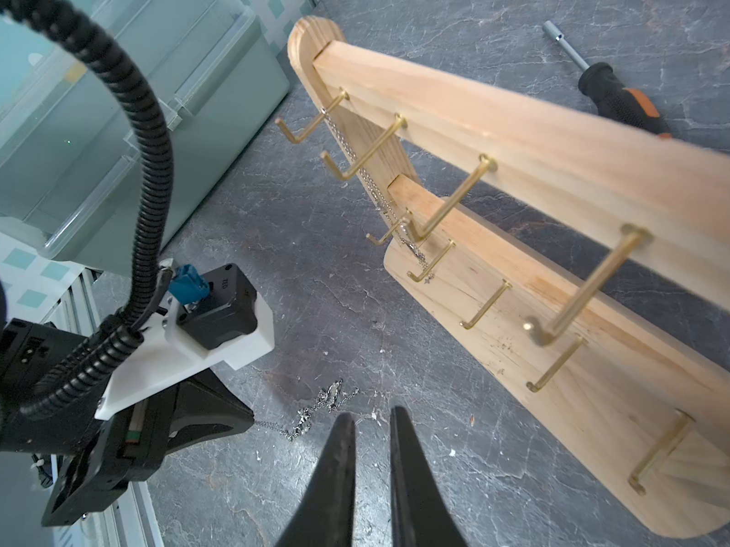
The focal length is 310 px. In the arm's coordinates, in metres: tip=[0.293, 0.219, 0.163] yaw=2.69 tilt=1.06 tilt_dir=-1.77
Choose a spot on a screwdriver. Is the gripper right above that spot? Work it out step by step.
Screwdriver: at (624, 105)
Where the gripper would land: (461, 453)
Error right in the image ≈ 0.162 m
Error up in the image ≈ 0.213 m
Image right, in the arm's axes = (cos(yaw), sin(yaw)) = (cos(2.69), sin(2.69)) = (-0.900, 0.436)
Image up, in the arm's axes = (-sin(yaw), cos(yaw)) = (-0.436, -0.900)
Move = error right × image right + error up × image up = 0.162 × (-0.900, 0.436) + 0.213 × (-0.436, -0.900) = (-0.239, -0.121) m
New position = tip + move = (0.293, 0.219) + (-0.239, -0.121) = (0.054, 0.098) m
Distance to move = √((-0.239)² + (-0.121)²) = 0.268 m
Lined up (within 0.02 m)? 0.268 ≥ 0.02, so no
